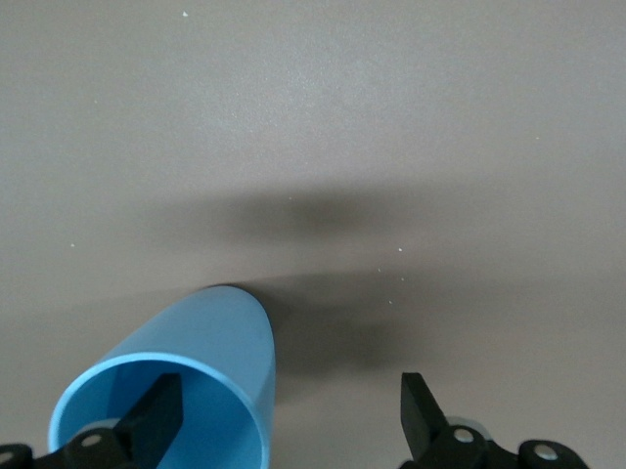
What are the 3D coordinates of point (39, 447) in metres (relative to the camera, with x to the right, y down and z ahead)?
(-0.183, 0.138, 0.249)

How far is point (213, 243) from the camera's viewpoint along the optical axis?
0.214 metres

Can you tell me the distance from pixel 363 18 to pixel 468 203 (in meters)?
0.111

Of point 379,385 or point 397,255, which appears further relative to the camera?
point 379,385

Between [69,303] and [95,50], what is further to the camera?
[69,303]

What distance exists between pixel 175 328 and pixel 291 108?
0.122 metres

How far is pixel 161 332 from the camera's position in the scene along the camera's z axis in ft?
0.478

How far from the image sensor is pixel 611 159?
20.5 cm

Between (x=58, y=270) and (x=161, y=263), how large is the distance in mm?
61

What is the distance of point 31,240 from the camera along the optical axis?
0.213 m

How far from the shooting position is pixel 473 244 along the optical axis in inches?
8.50

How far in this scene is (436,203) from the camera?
210 mm

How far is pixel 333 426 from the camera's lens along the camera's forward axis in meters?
0.245

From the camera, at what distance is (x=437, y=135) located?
20.1cm

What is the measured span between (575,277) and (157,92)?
0.256 metres

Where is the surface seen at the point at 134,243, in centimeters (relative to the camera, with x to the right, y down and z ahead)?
(-10.3, 0.3, 21.4)

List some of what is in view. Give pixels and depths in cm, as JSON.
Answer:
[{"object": "blue cup", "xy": [195, 362], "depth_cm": 12.8}]
